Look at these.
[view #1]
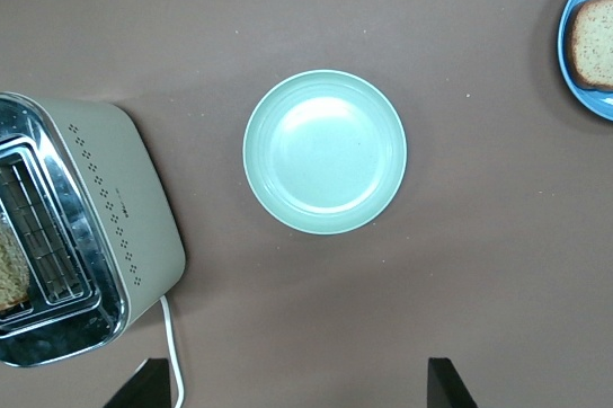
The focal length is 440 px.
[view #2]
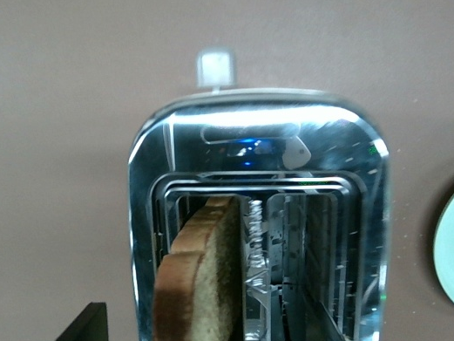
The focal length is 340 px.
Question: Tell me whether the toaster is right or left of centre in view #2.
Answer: Right.

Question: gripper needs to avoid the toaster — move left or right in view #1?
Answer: Right.

